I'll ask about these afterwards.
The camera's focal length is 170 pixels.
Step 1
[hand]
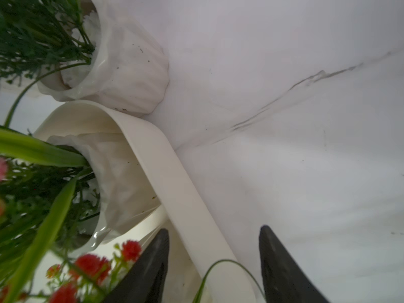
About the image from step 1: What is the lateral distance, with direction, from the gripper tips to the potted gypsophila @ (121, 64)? 71 millimetres to the left
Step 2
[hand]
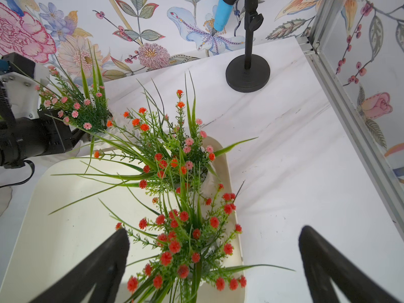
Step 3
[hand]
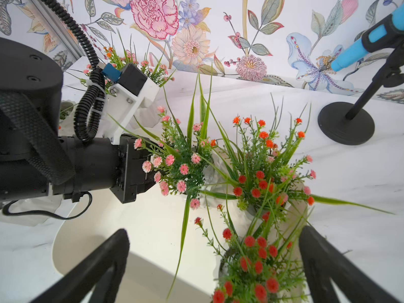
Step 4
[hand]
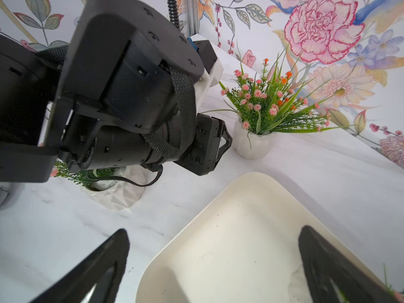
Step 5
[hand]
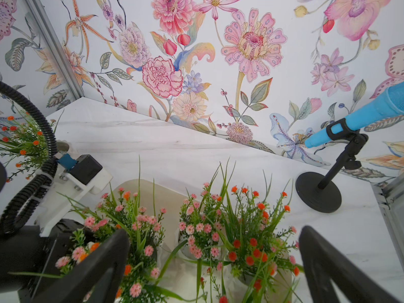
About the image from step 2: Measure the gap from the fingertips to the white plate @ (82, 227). about 379 millimetres
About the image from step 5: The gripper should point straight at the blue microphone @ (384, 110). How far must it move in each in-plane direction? 291 millimetres to the right, then 9 millimetres up
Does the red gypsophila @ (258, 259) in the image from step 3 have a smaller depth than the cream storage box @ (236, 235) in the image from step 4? yes
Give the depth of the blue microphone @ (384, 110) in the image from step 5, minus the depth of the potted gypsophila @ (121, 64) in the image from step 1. 156 millimetres
